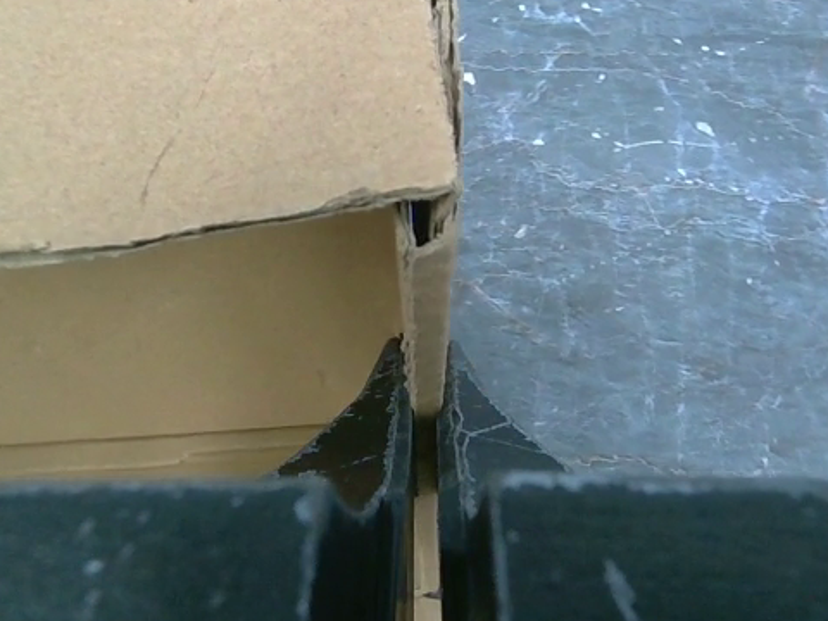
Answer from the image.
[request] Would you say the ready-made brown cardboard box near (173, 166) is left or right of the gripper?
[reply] Left.
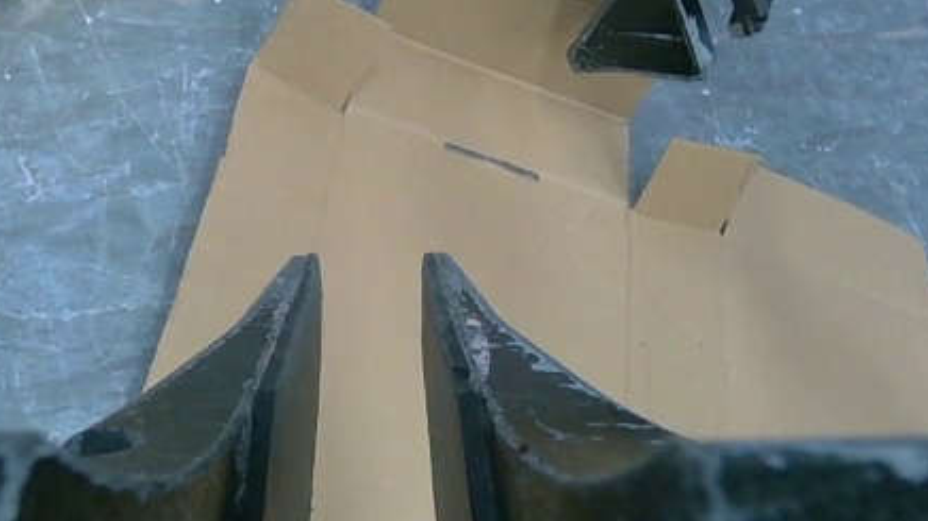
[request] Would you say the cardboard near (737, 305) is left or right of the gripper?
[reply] Right.
